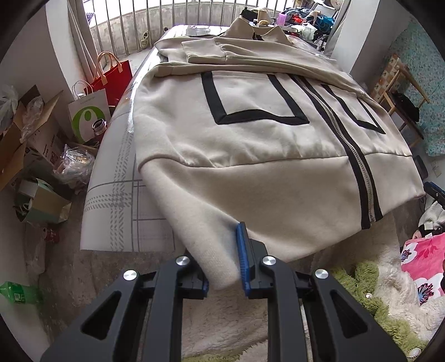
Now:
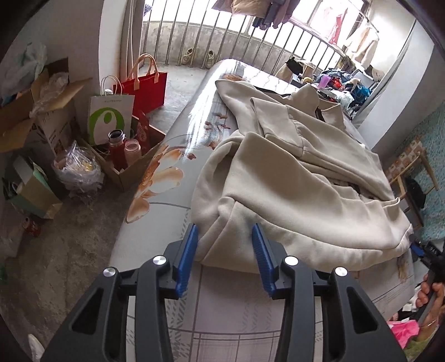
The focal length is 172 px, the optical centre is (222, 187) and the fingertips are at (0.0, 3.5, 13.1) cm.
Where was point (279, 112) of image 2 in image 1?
[206, 43]
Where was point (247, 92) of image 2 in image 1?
[179, 41]
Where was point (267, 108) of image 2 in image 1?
[194, 44]
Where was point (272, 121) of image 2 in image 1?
[198, 50]
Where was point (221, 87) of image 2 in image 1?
[158, 46]
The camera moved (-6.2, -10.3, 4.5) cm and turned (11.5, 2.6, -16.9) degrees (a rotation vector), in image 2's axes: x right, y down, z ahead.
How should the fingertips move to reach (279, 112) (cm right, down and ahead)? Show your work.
Same point in image 1: (206, 43)
Lens distortion: large, but it mostly cancels out here
Corrected for the turn = (206, 43) rotated by (-11.5, -2.6, 16.9) degrees = (233, 94)
Disparity in x = 233 - 279 = -46 px
Pixels from centre = 233 - 222 = 11 px
Depth = (focal length * move right - pixels from centre * move ahead) / disparity = (172 * (-6.2) - 11 * 4.5) / (-46) = (-1066.4 - 49.5) / (-46) = -1115.9 / (-46) = 24.3 cm
Right of the camera ~ 9.1 cm
Down from the camera ~ -11.9 cm
From the fingertips = (right, down, depth) - fingertips = (9.1, -11.9, 24.3) - (0.0, 3.5, 13.1) = (9.1, -15.4, 11.2) cm
If I closed now, would that point be between the fingertips? no
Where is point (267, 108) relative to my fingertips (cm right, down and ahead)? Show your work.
Same point in image 1: (194, 44)
Lens distortion: large, but it mostly cancels out here
Corrected for the turn = (194, 44) rotated by (-11.5, -2.6, 16.9) degrees = (223, 91)
Disparity in x = 223 - 267 = -44 px
Pixels from centre = 223 - 222 = 1 px
Depth = (focal length * move right - pixels from centre * move ahead) / disparity = (172 * (-6.2) - 1 * 4.5) / (-44) = (-1066.4 - 4.5) / (-44) = -1070.9 / (-44) = 24.3 cm
Right of the camera ~ 7.1 cm
Down from the camera ~ -12.5 cm
From the fingertips = (right, down, depth) - fingertips = (7.1, -12.5, 24.3) - (0.0, 3.5, 13.1) = (7.1, -16.0, 11.2) cm
If I closed now, would that point be between the fingertips? no
